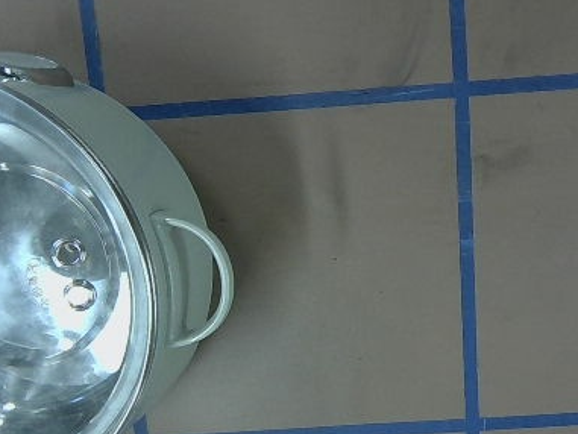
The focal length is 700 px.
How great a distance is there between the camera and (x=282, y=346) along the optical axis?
0.504m

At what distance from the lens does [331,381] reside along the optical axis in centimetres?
50.2

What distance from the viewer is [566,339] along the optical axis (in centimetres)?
47.6

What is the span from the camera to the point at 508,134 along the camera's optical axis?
18.24 inches

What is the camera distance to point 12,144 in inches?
16.40

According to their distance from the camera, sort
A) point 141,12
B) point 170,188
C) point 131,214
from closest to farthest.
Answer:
point 131,214
point 170,188
point 141,12

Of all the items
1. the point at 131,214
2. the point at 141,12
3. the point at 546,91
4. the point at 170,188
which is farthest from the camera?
the point at 141,12

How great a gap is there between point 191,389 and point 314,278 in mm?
123

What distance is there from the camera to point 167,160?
444 millimetres

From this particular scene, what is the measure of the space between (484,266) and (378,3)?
190 millimetres

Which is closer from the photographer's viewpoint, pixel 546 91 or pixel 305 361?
pixel 546 91

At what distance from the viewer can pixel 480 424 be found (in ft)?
1.614

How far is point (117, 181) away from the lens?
367mm

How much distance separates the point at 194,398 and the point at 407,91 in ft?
0.875

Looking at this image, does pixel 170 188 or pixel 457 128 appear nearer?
pixel 170 188

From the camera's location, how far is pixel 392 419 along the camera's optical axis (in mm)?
500

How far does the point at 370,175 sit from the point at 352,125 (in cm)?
3.6

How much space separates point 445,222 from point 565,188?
84mm

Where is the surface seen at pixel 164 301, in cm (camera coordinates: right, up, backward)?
(-6.5, -4.5, -37.7)

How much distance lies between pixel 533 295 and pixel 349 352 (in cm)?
13.7

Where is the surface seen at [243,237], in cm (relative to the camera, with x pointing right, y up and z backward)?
(-3.1, -1.5, -49.7)

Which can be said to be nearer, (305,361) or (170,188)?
(170,188)

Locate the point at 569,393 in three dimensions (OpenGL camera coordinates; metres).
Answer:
(0.202, -0.127, -0.481)
